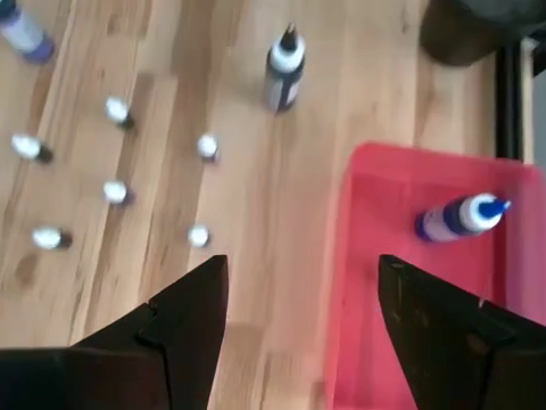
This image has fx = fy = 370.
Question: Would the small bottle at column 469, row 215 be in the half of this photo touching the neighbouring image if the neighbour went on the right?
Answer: Yes.

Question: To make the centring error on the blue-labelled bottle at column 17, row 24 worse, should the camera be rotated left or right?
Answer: Right.

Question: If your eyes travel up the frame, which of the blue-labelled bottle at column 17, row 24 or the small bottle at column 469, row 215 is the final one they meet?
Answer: The blue-labelled bottle.

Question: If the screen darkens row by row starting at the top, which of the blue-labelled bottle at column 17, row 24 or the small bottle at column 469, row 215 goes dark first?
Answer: The blue-labelled bottle.

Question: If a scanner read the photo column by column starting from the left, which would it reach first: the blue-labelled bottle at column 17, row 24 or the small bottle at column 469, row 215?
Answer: The blue-labelled bottle.

